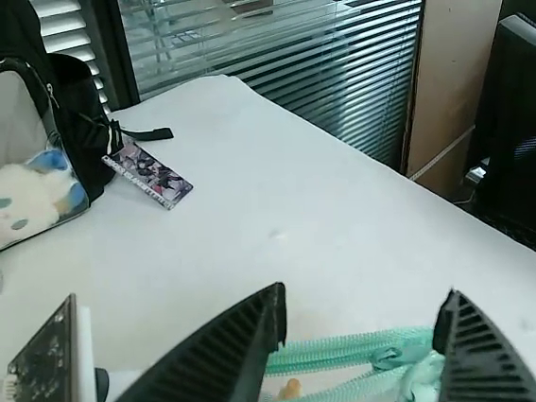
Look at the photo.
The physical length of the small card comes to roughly 9.3 cm.
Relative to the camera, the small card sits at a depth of 51.7 cm.
